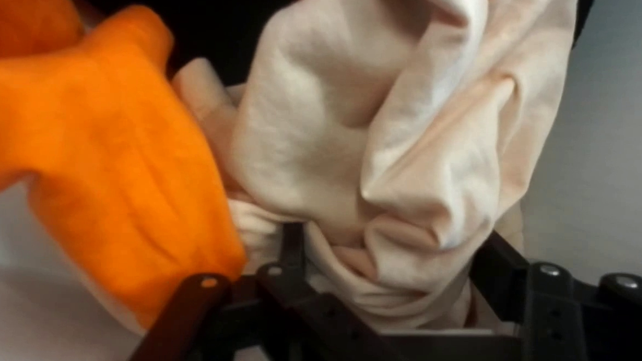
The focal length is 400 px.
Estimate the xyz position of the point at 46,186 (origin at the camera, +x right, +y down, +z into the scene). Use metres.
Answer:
(-0.077, 0.002, 0.111)

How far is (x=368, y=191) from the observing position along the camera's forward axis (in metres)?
0.13

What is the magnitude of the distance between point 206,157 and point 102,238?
0.129 ft

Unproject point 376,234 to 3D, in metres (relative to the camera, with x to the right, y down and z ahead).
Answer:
(0.019, 0.018, 0.135)

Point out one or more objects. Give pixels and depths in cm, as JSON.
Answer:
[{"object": "peach shirt", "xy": [398, 141], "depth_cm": 12.4}]

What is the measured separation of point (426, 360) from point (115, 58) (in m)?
0.12

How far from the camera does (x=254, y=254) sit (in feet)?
0.49

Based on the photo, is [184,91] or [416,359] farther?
[184,91]

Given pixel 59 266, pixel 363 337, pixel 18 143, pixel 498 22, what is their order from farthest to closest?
1. pixel 59 266
2. pixel 498 22
3. pixel 18 143
4. pixel 363 337

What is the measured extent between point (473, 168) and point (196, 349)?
0.308 ft

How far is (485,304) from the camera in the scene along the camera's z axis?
0.519ft

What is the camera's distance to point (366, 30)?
0.12 m

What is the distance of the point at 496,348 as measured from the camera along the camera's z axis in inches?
3.60

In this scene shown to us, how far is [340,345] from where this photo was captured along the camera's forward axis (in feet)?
0.27

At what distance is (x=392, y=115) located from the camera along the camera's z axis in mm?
122

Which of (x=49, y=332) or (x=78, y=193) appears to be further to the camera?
(x=49, y=332)

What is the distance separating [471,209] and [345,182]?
0.04m

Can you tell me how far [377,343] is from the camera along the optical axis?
0.08m
